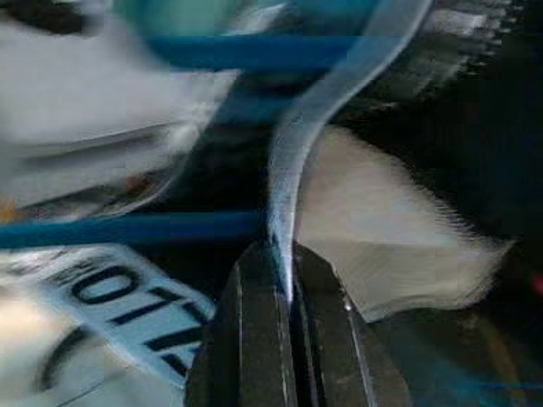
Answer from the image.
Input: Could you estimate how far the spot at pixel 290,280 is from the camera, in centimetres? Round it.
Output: 9 cm
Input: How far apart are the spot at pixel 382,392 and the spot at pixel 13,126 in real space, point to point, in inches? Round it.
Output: 34 in
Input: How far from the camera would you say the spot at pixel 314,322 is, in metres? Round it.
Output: 0.08 m
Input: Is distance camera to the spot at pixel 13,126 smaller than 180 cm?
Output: Yes
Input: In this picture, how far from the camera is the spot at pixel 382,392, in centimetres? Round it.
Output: 7 cm
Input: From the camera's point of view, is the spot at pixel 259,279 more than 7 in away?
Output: No
